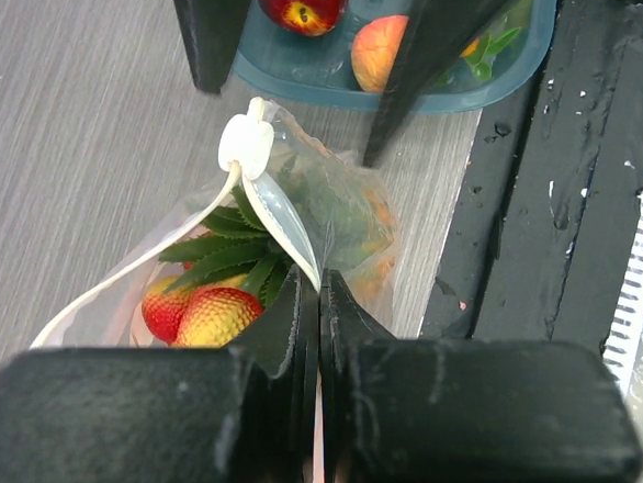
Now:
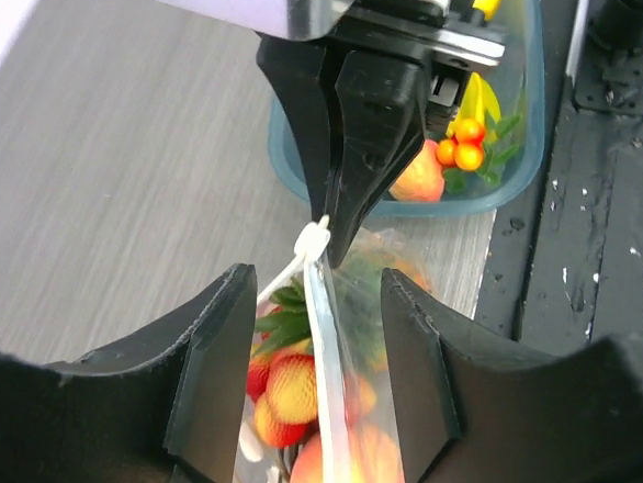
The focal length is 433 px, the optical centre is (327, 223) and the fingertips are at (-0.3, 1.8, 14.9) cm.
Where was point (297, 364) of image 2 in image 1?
[228, 298]
